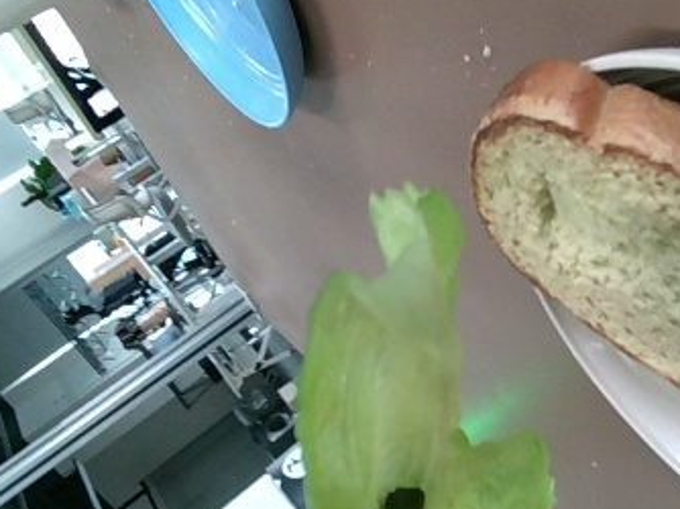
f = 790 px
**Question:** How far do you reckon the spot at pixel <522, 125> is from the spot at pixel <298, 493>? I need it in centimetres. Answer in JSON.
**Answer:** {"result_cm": 61.2}

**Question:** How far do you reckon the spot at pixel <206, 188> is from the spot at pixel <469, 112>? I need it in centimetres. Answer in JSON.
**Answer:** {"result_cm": 74.5}

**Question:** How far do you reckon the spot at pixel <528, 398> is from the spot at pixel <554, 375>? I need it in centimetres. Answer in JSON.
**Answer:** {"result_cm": 6.5}

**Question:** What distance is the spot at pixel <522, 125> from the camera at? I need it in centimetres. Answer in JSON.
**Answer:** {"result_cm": 19.5}

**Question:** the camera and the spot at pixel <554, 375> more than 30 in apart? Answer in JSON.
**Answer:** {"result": false}

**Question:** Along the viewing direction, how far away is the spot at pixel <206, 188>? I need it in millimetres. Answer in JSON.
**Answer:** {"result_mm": 1027}

